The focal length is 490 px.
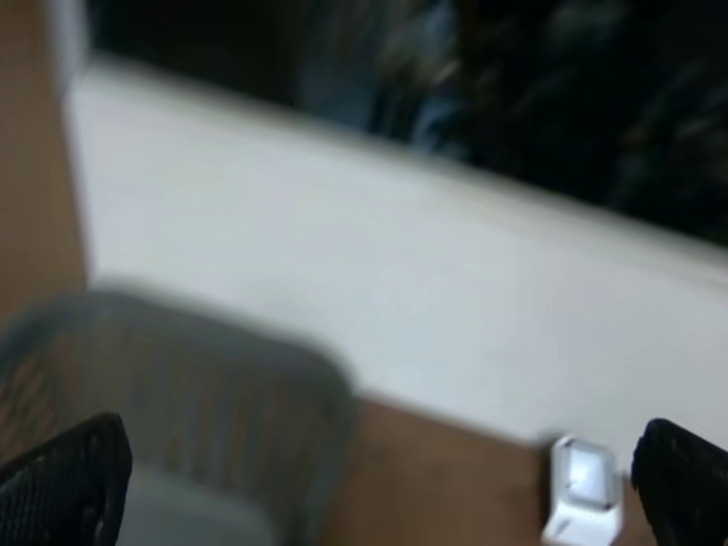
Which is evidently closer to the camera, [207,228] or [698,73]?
[698,73]

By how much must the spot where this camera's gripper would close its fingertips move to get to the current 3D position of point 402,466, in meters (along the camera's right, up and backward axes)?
(0.050, -0.239, -0.595)

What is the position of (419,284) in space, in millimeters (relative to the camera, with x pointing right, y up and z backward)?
(75, -15, -654)

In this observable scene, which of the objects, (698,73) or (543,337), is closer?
(698,73)

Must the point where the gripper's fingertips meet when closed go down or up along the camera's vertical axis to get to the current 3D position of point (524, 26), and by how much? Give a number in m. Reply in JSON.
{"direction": "up", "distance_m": 0.283}

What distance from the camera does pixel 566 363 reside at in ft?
2.15

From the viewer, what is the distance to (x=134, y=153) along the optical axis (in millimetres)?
666

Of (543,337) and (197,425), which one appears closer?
(197,425)

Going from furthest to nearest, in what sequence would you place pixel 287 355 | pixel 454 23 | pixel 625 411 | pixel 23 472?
1. pixel 625 411
2. pixel 454 23
3. pixel 287 355
4. pixel 23 472

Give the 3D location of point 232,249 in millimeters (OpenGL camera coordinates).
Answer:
(-183, 33, -706)

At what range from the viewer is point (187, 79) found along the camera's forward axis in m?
0.62

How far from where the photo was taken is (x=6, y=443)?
45.1 cm

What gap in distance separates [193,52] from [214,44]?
0.03 metres

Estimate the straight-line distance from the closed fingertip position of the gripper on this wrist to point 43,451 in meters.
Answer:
0.06

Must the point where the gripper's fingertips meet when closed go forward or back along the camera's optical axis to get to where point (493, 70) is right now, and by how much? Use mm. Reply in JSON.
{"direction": "forward", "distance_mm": 421}

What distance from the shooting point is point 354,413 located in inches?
16.30

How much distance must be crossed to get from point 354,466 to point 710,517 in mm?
651

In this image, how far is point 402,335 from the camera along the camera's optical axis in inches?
27.79

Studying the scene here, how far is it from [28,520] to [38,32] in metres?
0.67

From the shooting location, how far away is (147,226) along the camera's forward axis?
0.72 meters

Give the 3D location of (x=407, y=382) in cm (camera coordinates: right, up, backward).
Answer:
(6.7, -16.8, -75.2)

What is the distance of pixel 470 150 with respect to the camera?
567 mm

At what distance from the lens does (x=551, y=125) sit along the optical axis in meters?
0.53

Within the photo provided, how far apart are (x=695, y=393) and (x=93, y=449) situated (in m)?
0.74

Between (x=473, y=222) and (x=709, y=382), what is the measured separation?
37.9 cm

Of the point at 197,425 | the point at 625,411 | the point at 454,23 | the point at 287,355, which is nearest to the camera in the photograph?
the point at 287,355

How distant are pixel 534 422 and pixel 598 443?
9.9 cm
